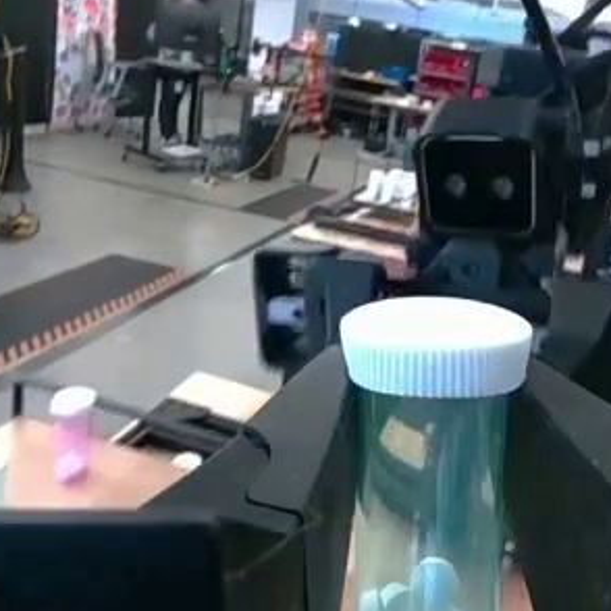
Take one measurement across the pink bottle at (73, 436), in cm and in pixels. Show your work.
Physical span ≈ 6.8 cm
Edges: (73, 387), (73, 481)
Span in pixels = 481 − 387 = 94 px
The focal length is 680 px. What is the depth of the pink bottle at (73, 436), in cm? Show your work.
Distance from the camera = focal length × physical span ÷ span in pixels = 680 × 6.8 ÷ 94 = 49.2 cm
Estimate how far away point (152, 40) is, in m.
5.642
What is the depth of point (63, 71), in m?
5.664
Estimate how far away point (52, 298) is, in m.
3.150
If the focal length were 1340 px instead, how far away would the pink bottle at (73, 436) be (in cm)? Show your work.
Distance from the camera = focal length × physical span ÷ span in pixels = 1340 × 6.8 ÷ 94 = 96.9 cm
